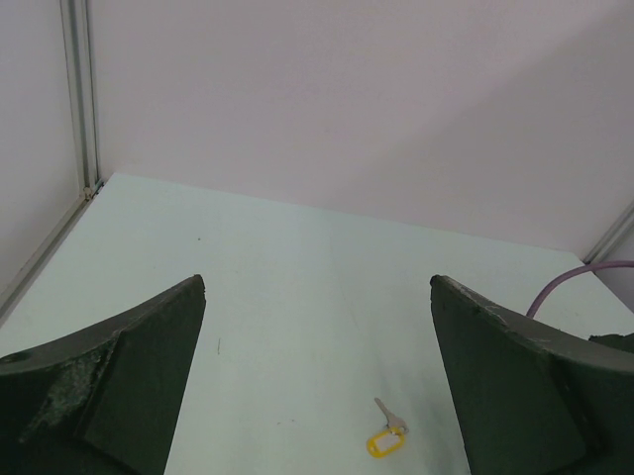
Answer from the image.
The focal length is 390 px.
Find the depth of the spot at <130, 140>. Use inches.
27.5 inches
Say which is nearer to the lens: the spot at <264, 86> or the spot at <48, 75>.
the spot at <48, 75>
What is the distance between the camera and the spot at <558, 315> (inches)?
29.3 inches
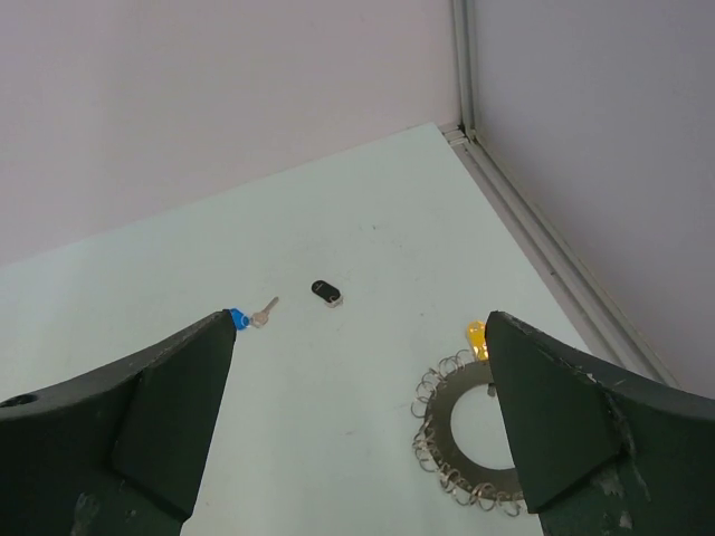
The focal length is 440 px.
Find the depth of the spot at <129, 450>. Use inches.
3.3 inches
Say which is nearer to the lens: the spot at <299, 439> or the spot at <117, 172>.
the spot at <299, 439>
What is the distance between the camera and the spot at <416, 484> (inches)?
16.3 inches
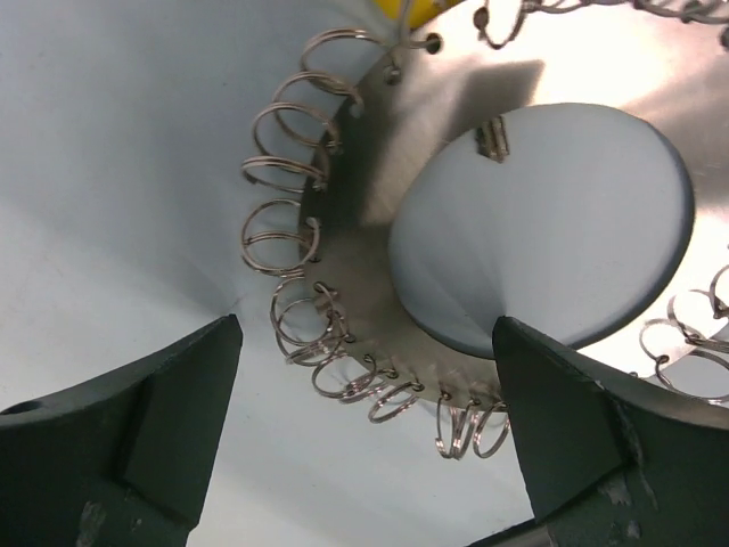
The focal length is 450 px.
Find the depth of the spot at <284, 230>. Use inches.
5.4 inches
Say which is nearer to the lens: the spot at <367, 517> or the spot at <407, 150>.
the spot at <407, 150>
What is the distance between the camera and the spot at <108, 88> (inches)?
4.7 inches
